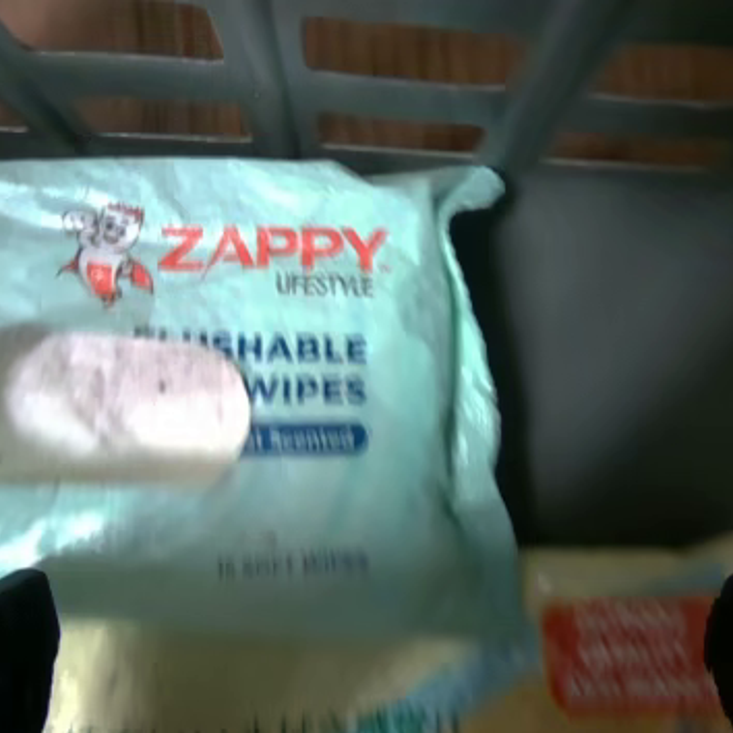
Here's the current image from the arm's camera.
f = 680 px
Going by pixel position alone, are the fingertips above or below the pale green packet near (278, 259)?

below

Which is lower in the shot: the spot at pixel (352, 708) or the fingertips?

the spot at pixel (352, 708)

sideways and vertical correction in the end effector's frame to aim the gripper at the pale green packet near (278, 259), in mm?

left: 13 millimetres, up: 44 millimetres

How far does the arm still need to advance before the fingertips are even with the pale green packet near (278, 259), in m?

0.025 metres

